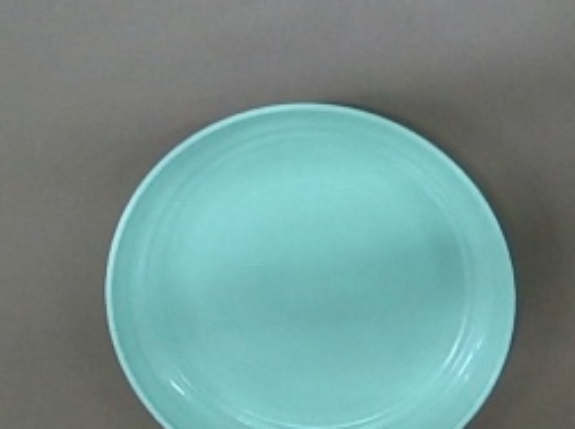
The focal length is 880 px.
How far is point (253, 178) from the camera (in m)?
0.43
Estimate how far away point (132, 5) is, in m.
0.42
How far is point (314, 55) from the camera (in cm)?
42.3
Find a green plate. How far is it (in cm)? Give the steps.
Pixel: (312, 284)
Opposite edges: (107, 296), (514, 296)
Size in the image = 514 - 107 = 407 px
Real size ~ 19.9 cm
Depth = focal length * real size / size in the image = 880 * 19.9 / 407 = 43.0 cm
